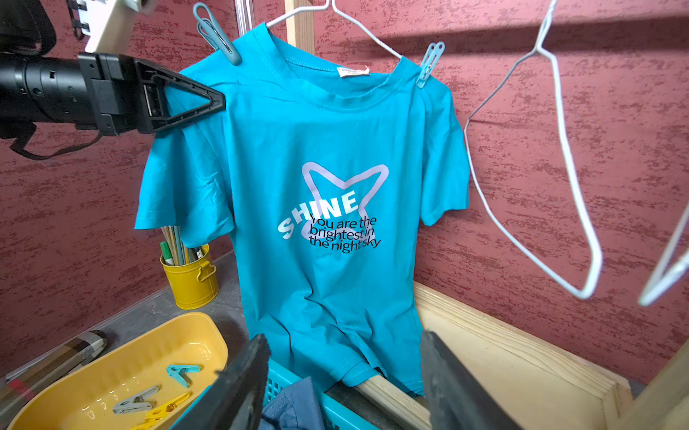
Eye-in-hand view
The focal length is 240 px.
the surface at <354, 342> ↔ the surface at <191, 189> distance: 35.7 centimetres.
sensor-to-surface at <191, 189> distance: 30.8 centimetres.
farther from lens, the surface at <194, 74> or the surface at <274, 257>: The surface at <274, 257>.
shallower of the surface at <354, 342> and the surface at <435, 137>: The surface at <435, 137>.
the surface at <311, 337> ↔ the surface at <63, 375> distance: 40.9 centimetres.
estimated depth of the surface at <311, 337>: 44.7 centimetres.
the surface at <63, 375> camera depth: 40.2 centimetres.
